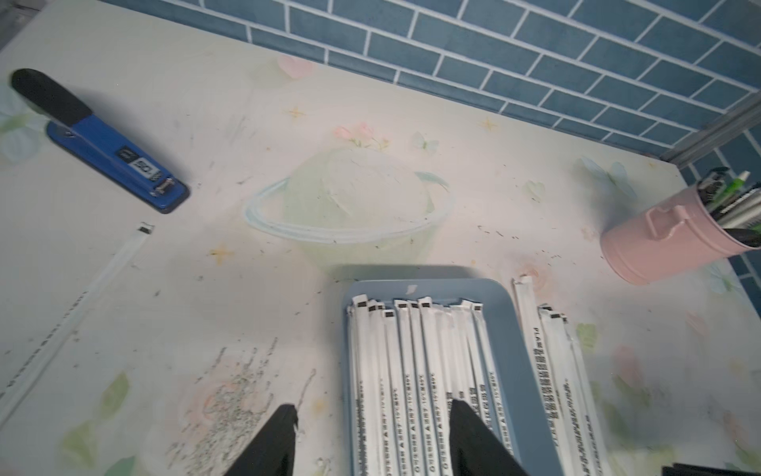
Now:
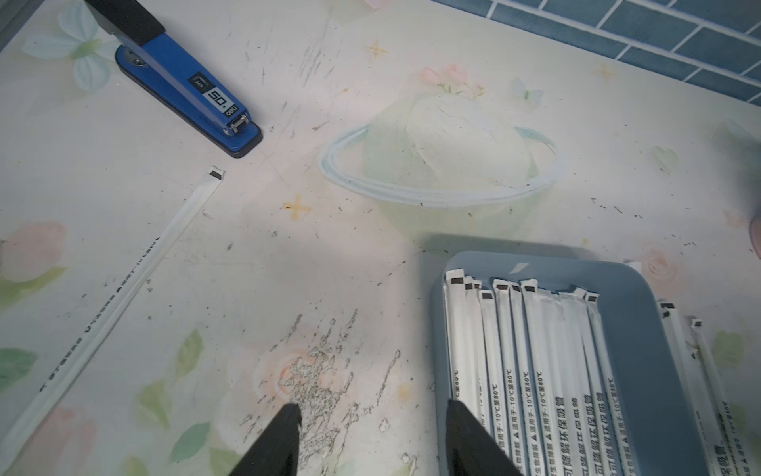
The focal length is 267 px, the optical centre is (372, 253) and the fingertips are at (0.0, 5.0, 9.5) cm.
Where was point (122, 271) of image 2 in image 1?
[47, 326]
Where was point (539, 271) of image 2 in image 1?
[430, 290]
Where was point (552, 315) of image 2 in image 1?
[444, 324]
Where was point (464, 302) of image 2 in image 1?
[368, 321]
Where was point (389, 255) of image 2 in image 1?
[306, 287]
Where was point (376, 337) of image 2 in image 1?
[294, 360]
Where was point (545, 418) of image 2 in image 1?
[437, 411]
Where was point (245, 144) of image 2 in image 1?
[173, 201]
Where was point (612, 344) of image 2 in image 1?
[493, 343]
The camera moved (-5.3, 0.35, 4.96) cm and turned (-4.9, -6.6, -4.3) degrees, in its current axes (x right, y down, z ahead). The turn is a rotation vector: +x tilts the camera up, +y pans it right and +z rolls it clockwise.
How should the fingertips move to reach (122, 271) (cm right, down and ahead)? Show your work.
Same point in image 1: (47, 326)
Lens distortion: small
With the camera's turn undone = (47, 326) rotated by (4.9, 6.6, 4.3) degrees = (115, 275)
Parallax in x = 115 - 122 = -7 px, too small to triangulate
Estimated depth ~ 20.2 cm
Right of the camera ~ -18.9 cm
Down from the camera ~ 1.2 cm
From the fingertips = (right, down, depth) - fingertips = (-18.9, 1.2, 20.2) - (0.0, 5.0, 9.5) = (-18.9, -3.8, 10.7) cm
Between the fingers? no
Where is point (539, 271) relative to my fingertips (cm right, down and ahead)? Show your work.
Same point in image 1: (430, 290)
Lens distortion: small
With the camera's turn undone = (430, 290) rotated by (4.9, 6.6, 4.3) degrees = (460, 273)
Parallax in x = 460 - 539 = -79 px
Pixels from centre = 460 - 372 = 88 px
Depth = (focal length * move right - pixels from centre * move ahead) / parallax = (267 * (-5.3) - 88 * 4.96) / (-79) = (-1415.1 - 436.48) / (-79) = -1851.58 / (-79) = 23.4 cm
Right of the camera = (x - centre x) * depth / focal length = (539 - 372) * 23.4 / 267 = 14.6 cm
Down from the camera = (y - centre y) * depth / focal length = (271 - 253) * 23.4 / 267 = 1.6 cm
From the fingertips = (right, down, depth) - fingertips = (14.6, 1.6, 23.4) - (0.0, 5.0, 9.5) = (14.6, -3.4, 13.9) cm
Between the fingers? no
